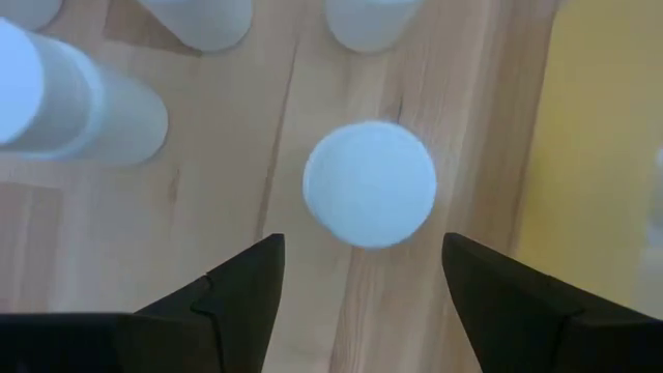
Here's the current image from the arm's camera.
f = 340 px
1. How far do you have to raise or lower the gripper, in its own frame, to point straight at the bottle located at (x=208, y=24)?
0.070 m up
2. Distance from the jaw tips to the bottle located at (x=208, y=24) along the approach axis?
0.050 m
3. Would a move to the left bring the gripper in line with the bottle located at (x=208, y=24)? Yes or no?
yes
